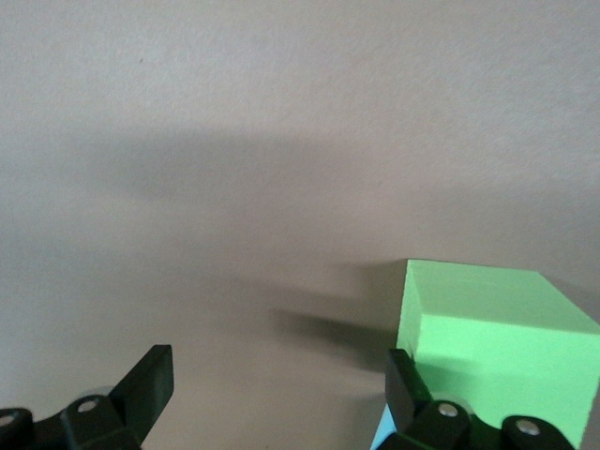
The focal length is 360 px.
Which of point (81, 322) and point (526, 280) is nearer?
point (526, 280)

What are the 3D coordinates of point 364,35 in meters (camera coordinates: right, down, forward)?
(0.027, -0.085, 0.159)

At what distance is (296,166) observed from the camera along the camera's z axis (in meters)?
0.180

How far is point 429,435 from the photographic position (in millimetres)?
91

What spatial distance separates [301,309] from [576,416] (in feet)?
0.404

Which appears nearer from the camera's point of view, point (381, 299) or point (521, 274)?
point (521, 274)

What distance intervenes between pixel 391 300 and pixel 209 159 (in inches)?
4.69

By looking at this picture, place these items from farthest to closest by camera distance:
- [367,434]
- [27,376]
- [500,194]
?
[27,376]
[367,434]
[500,194]

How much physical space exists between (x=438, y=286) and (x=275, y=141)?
3.99 inches

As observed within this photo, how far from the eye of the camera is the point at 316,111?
17.2 centimetres

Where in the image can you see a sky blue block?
[382, 438]

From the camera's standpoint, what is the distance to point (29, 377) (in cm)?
26.1

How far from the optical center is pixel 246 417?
0.747 feet

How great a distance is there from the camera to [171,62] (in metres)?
0.181

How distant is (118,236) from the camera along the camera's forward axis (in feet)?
0.700

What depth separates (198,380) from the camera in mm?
228

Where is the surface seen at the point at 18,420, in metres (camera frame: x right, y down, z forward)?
(-0.076, 0.051, 0.096)
